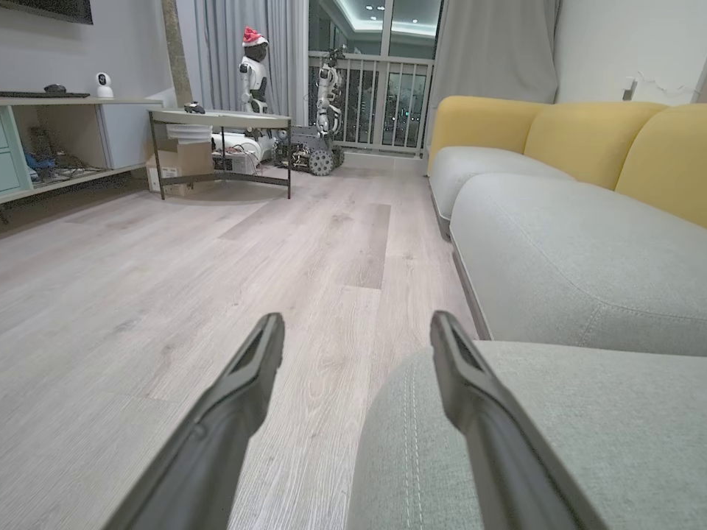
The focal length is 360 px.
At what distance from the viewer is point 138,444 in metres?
0.639

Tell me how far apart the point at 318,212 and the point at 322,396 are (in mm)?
1360

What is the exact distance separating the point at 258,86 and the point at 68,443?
9.731ft

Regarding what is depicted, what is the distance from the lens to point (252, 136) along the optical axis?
10.143ft

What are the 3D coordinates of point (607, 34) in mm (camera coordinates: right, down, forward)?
(1522, -1382, 2143)

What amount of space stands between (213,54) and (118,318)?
2.906 m

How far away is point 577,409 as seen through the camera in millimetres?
283

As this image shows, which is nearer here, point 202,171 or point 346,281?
point 346,281

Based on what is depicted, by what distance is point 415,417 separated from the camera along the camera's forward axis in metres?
0.298

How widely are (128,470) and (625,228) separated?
1.066 meters

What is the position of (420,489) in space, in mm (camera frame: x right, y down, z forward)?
(43, 146, 238)

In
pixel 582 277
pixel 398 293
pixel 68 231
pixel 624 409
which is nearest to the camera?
pixel 624 409

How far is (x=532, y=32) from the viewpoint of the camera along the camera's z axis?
2812 millimetres

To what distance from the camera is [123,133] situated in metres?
1.886

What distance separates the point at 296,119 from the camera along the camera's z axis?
11.145 feet

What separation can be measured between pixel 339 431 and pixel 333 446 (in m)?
0.033

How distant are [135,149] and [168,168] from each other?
18.4cm

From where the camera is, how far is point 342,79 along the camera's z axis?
10.586ft

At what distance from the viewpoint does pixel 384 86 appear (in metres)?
3.427

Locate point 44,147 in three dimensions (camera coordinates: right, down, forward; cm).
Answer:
(-153.0, -58.2, 178.6)

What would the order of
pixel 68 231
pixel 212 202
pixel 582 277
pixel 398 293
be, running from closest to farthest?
pixel 582 277
pixel 398 293
pixel 68 231
pixel 212 202

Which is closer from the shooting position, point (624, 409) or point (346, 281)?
point (624, 409)

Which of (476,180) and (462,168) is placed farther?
(462,168)
